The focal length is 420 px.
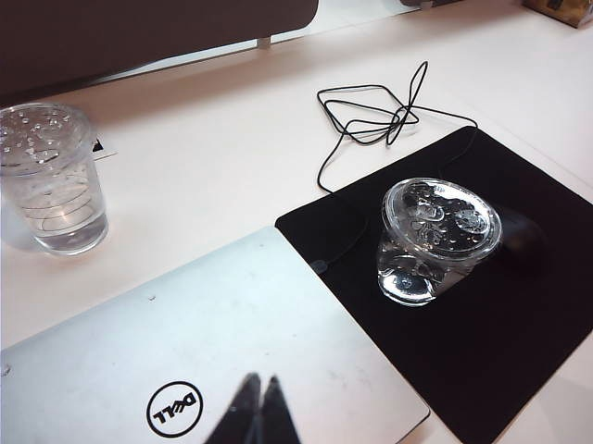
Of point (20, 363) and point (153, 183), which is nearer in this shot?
point (20, 363)

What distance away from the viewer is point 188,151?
535 mm

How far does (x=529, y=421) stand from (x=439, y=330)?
10.0cm

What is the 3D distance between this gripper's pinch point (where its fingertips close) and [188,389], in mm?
261

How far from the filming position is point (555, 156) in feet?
1.983

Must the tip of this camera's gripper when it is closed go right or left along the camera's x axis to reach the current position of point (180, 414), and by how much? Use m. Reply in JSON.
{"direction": "left", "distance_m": 0.083}

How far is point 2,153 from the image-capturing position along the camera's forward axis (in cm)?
32.8

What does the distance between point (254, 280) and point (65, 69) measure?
0.407 meters

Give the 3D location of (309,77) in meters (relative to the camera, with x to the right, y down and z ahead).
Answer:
(0.007, -0.236, 0.680)

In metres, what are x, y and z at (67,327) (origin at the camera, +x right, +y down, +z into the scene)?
(-0.195, 0.086, 0.348)

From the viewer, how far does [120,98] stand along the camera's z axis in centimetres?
59.2

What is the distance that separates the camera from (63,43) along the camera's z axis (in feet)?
1.751

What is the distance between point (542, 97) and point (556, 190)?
0.794 feet

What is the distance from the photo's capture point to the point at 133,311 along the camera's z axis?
1.192 feet

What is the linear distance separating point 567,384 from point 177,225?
0.408 meters

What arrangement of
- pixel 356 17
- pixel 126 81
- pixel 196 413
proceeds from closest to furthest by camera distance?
pixel 196 413, pixel 126 81, pixel 356 17

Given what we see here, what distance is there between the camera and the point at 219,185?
50.0 centimetres

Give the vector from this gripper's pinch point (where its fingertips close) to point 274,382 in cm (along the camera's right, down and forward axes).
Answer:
(-1.4, 8.9, 24.2)

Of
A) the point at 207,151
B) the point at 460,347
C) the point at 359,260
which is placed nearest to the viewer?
the point at 460,347

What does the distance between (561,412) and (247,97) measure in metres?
0.535

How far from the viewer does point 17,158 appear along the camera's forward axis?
32.7 centimetres

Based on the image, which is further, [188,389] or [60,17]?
[60,17]

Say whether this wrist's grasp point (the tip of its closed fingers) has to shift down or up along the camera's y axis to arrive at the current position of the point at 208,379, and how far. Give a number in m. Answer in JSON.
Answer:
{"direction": "down", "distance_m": 0.086}

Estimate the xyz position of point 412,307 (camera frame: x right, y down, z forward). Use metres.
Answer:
(0.106, 0.083, 0.412)

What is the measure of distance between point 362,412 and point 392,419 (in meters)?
0.023

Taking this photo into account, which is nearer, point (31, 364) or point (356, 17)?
point (31, 364)

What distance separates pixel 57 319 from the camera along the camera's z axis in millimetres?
372
